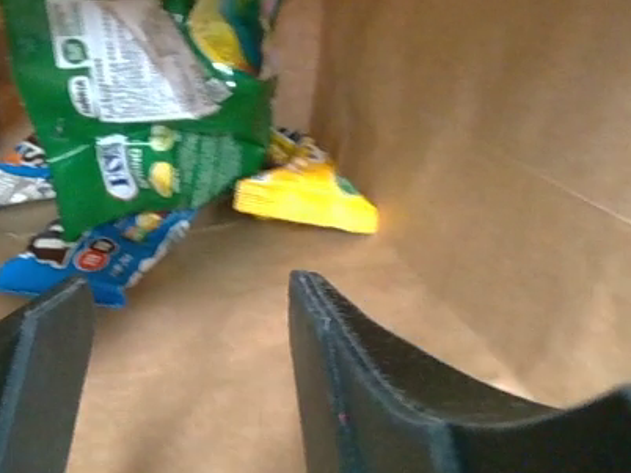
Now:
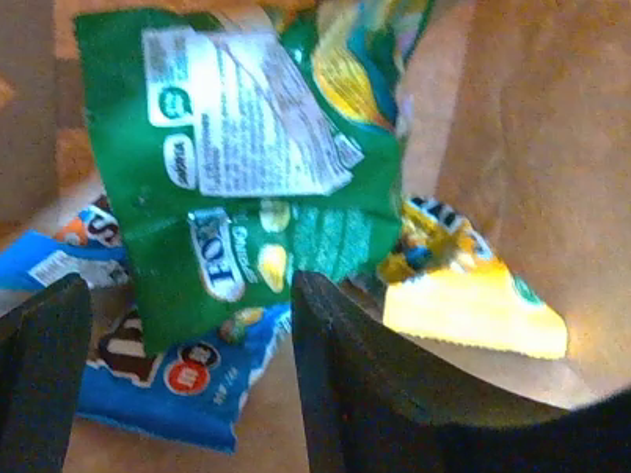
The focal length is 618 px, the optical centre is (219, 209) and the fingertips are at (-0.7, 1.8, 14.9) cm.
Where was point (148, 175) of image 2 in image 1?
[59, 108]
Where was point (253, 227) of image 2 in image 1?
[145, 148]
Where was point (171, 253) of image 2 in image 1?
[83, 170]
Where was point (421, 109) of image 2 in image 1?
[291, 61]
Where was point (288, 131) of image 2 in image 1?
[162, 71]
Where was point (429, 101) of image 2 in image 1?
[297, 55]
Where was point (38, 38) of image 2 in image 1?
out of view
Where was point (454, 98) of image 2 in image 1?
[317, 52]
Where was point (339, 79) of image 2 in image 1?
[211, 35]
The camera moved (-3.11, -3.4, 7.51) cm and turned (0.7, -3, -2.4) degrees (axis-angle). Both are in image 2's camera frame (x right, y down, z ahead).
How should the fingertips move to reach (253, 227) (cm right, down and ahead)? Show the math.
Same point in image 1: (145, 148)
Lens distortion: small
With the camera's turn undone = (145, 148) rotated by (-0.7, 3, 2.4) degrees = (180, 154)
Parallax in x = 180 - 253 = -73 px
Pixels from centre = 180 - 219 = -39 px
Depth = (focal length · move right - pixels from centre · move ahead) / parallax = (618 · (-3.11) - (-39) · 7.51) / (-73) = (-1921.98 - (-292.89)) / (-73) = -1629.09 / (-73) = 22.3 cm
Right of the camera = (x - centre x) · depth / focal length = (253 - 219) · 22.3 / 618 = 1.2 cm
Down from the camera = (y - centre y) · depth / focal length = (227 - 209) · 22.3 / 618 = 0.6 cm
From the fingertips = (right, down, depth) - fingertips = (1.2, 0.6, 22.3) - (-0.7, 1.8, 14.9) = (1.9, -1.2, 7.4) cm
Would the fingertips close on that exact spot? no
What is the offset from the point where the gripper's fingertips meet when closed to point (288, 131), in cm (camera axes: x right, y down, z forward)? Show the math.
Same point in image 1: (162, 71)
Lens distortion: small
With the camera's turn undone = (162, 71) rotated by (-0.7, 3, 2.4) degrees = (200, 78)
Parallax in x = 200 - 288 = -88 px
Pixels from centre = 200 - 219 = -19 px
Depth = (focal length · move right - pixels from centre · move ahead) / parallax = (618 · (-3.11) - (-19) · 7.51) / (-88) = (-1921.98 - (-142.69)) / (-88) = -1779.29 / (-88) = 20.2 cm
Right of the camera = (x - centre x) · depth / focal length = (288 - 219) · 20.2 / 618 = 2.3 cm
Down from the camera = (y - centre y) · depth / focal length = (131 - 209) · 20.2 / 618 = -2.5 cm
From the fingertips = (right, down, depth) - fingertips = (2.3, -2.5, 20.2) - (-0.7, 1.8, 14.9) = (3.0, -4.3, 5.3) cm
Would the fingertips close on that exact spot? no
